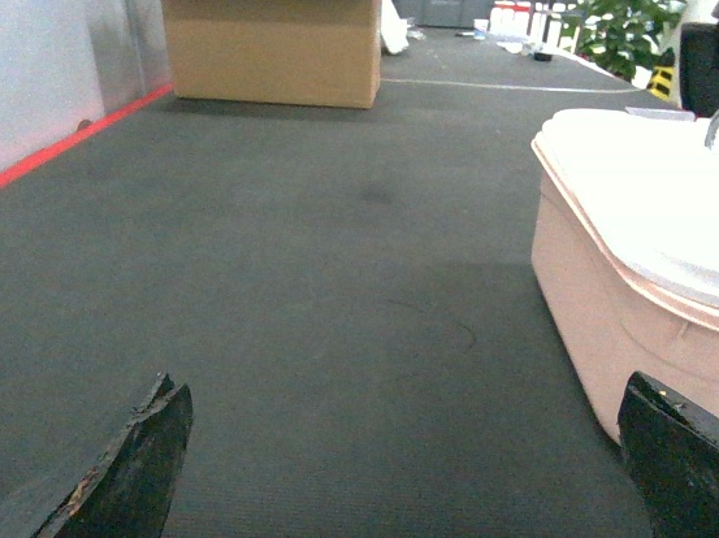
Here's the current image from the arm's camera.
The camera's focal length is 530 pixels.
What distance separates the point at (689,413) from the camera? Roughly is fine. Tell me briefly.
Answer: Estimated at 9 centimeters.
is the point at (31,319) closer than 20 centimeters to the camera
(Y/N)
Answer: N.
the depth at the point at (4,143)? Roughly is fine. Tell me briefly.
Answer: Maybe 81 centimeters.
